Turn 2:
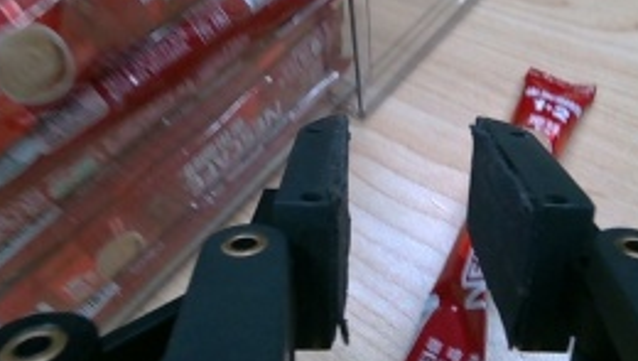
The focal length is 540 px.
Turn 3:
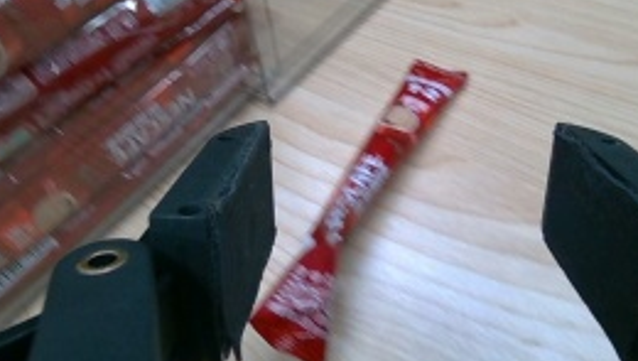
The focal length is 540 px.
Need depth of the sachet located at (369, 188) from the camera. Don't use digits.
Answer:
Nineteen centimetres
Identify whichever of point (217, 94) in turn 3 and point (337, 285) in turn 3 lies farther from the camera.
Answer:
Point (217, 94) in turn 3
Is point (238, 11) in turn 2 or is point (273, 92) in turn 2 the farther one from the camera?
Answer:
Point (273, 92) in turn 2
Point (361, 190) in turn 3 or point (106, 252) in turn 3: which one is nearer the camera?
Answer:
Point (106, 252) in turn 3
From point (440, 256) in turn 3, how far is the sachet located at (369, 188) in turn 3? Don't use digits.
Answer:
Three centimetres
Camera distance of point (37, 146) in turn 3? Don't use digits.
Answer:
Seventeen centimetres
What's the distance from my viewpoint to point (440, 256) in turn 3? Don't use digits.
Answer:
Eighteen centimetres
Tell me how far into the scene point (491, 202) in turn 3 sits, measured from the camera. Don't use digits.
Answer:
Twenty centimetres
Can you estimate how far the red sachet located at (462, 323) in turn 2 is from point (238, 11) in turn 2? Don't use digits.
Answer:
Ten centimetres
